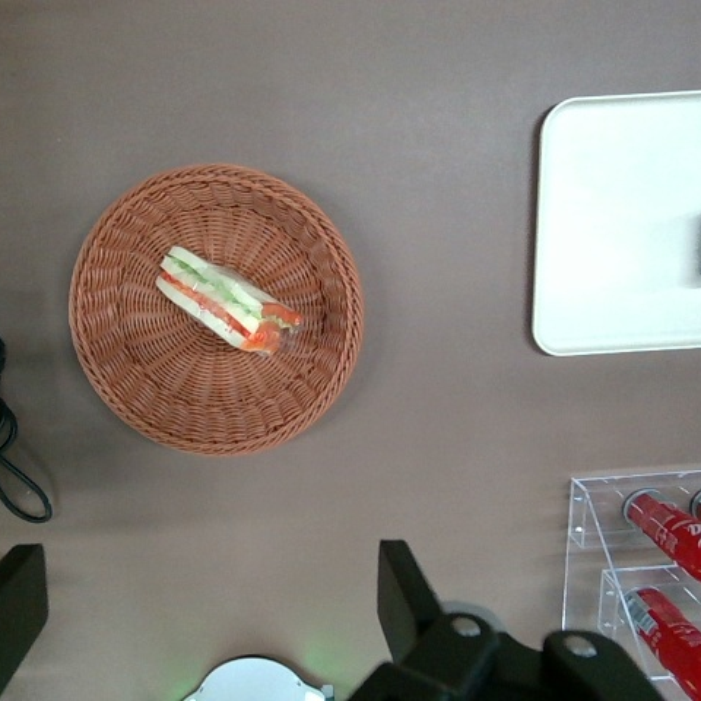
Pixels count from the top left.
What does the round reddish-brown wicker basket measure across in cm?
~29.2cm
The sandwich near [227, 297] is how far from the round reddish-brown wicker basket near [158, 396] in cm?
~16.9cm
